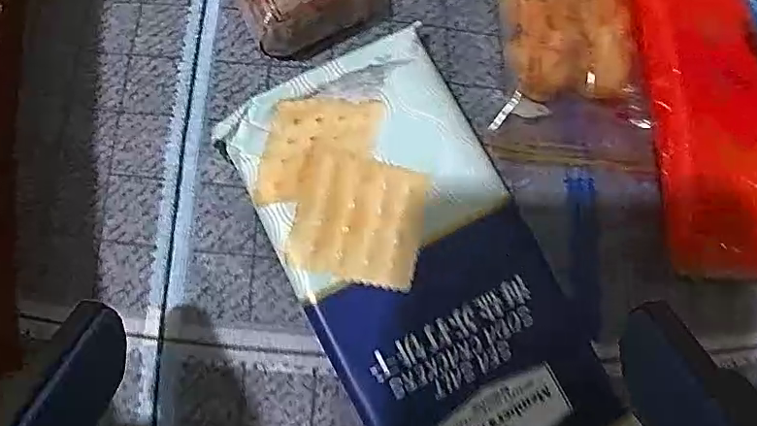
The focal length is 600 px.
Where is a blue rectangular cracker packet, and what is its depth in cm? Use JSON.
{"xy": [466, 363], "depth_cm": 12.2}
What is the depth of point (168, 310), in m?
0.133
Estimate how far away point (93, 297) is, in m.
0.131
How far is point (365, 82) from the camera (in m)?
0.143
